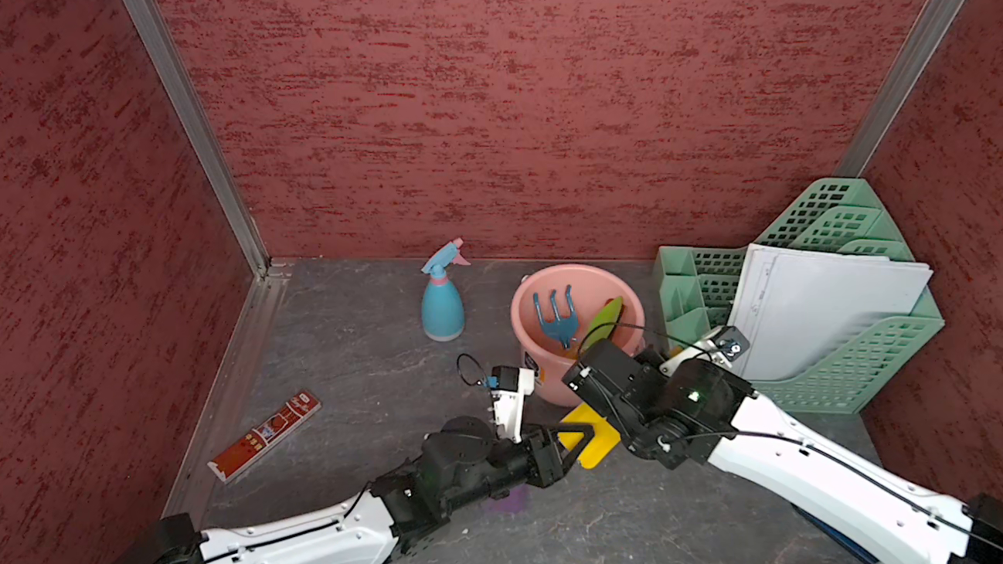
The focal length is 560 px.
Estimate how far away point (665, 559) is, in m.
0.843
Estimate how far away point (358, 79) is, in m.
0.940
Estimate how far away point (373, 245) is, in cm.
123.1
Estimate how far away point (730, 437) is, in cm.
46.5
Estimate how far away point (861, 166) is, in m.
1.045
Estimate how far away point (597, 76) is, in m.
0.932
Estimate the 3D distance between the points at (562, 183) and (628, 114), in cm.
18.3
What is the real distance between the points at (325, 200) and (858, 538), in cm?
103.8
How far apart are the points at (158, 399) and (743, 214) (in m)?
1.152
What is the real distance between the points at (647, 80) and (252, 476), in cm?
93.0
